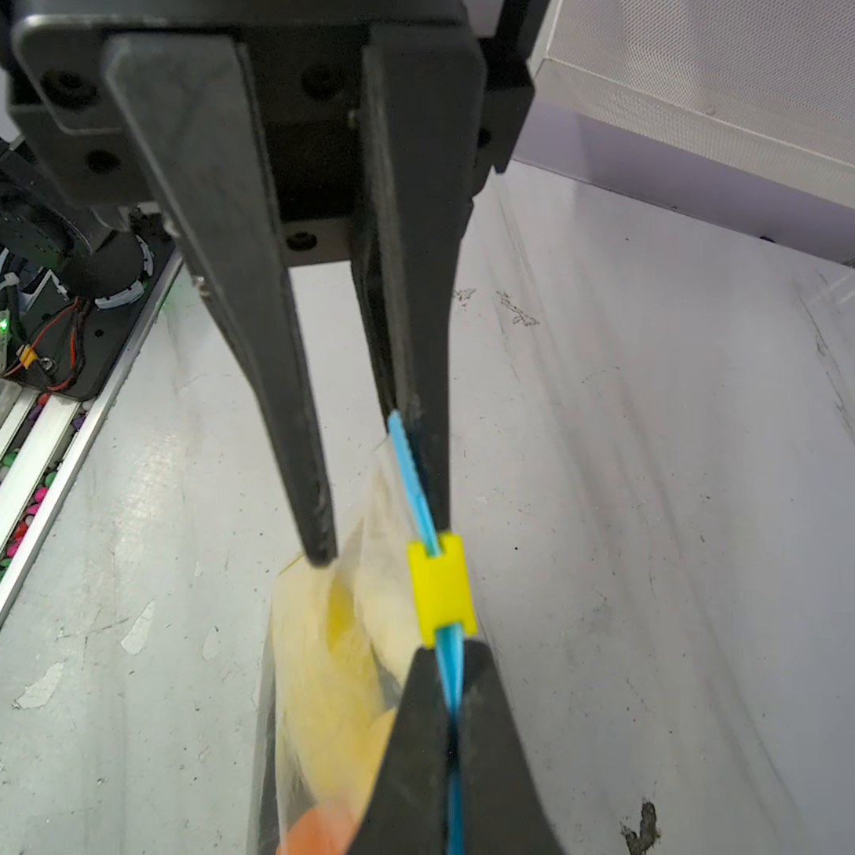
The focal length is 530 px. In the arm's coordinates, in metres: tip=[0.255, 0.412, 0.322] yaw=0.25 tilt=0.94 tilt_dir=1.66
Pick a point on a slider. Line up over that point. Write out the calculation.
Slider: at (440, 586)
Where the gripper would land: (346, 650)
Error right in the picture ≈ -0.002 m
Error up in the picture ≈ 0.012 m
Picture right, in the arm's axes = (cos(yaw), sin(yaw)) = (cos(0.25), sin(0.25)) = (0.969, 0.247)
Picture up, in the arm's axes = (-sin(yaw), cos(yaw)) = (-0.247, 0.969)
Move = error right × picture right + error up × picture up = -0.002 × (0.969, 0.247) + 0.012 × (-0.247, 0.969) = (-0.005, 0.011) m
New position = tip + move = (0.255, 0.412) + (-0.005, 0.011) = (0.250, 0.423) m
Length of the move = √((-0.005)² + 0.011²) = 0.012 m
Already lined up (within 0.02 m)? 0.012 < 0.02, so yes
